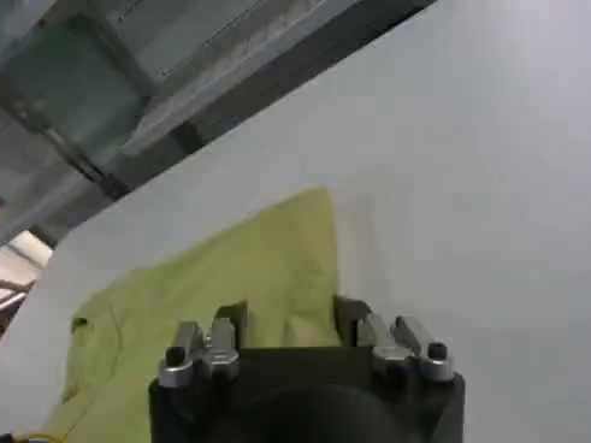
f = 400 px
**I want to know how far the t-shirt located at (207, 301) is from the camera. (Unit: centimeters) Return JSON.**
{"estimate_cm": 28.4}

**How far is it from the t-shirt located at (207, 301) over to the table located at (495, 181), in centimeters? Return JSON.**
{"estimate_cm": 20.0}

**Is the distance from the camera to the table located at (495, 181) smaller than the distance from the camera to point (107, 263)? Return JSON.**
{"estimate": true}

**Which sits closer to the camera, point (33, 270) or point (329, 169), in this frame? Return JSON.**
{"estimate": "point (329, 169)"}

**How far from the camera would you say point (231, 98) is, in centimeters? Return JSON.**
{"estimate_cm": 131.2}

